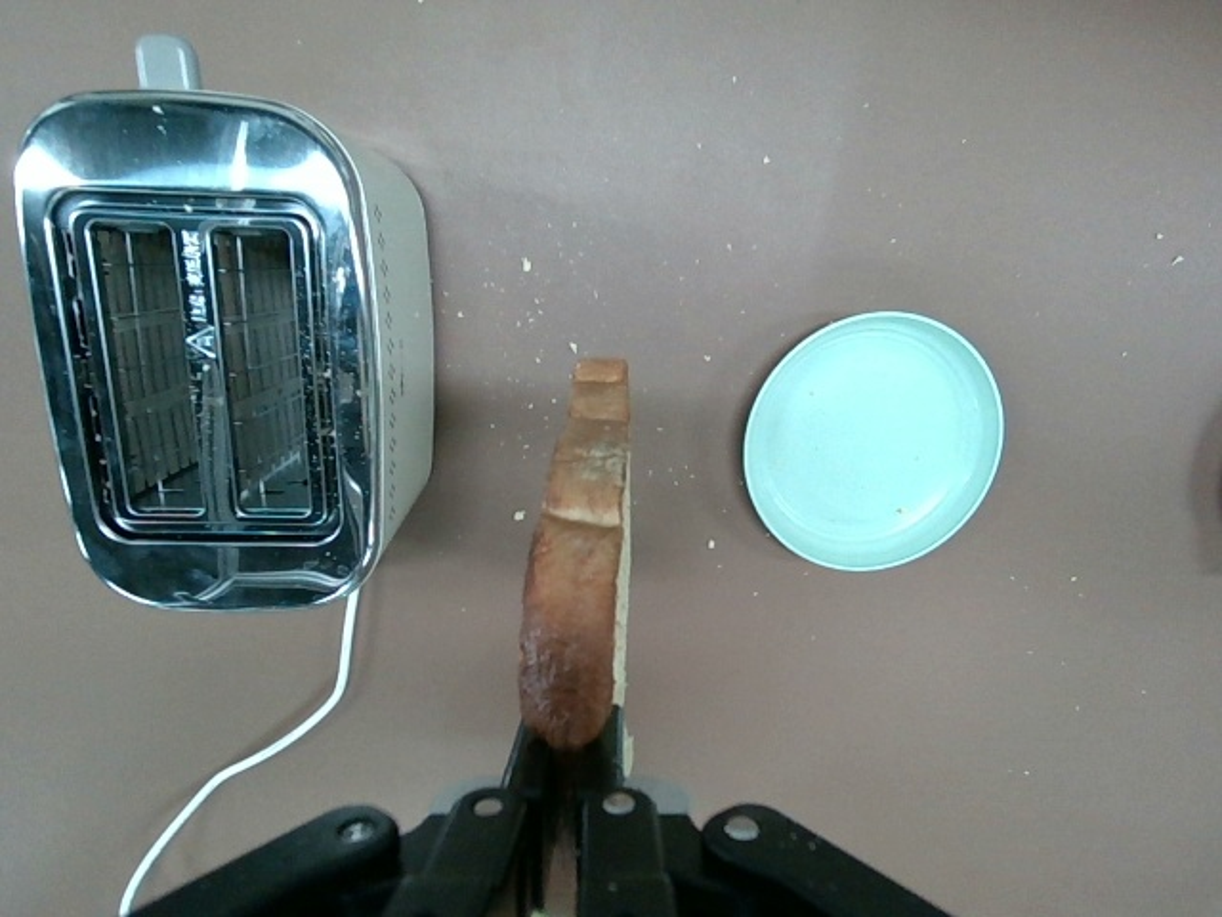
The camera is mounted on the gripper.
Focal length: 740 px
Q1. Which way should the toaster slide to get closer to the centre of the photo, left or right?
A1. right

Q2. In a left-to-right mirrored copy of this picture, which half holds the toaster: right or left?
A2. right

